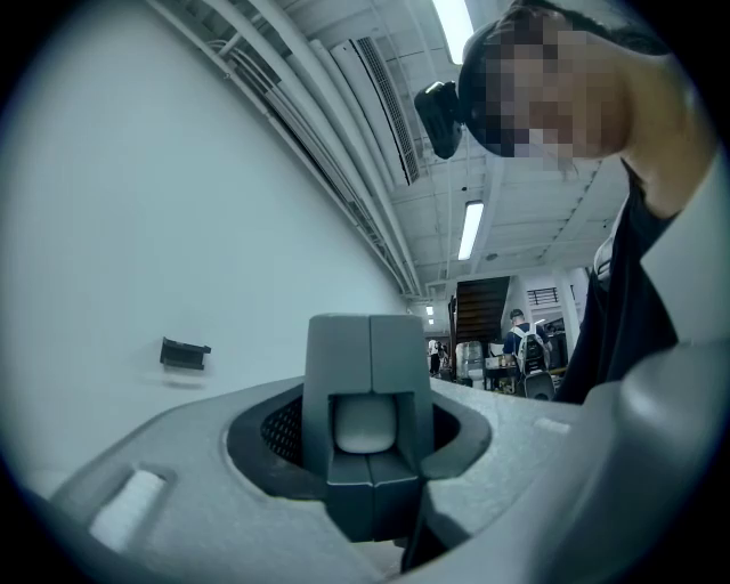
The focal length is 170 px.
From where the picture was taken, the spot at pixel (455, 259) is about 2.99 meters away.
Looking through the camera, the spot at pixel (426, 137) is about 1.20 meters away.
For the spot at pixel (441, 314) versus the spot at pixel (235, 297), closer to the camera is the spot at pixel (235, 297).
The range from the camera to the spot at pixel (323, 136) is 1.00 meters.
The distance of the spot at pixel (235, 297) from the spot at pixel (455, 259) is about 3.36 meters.
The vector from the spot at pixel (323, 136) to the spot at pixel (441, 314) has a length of 4.95 meters.
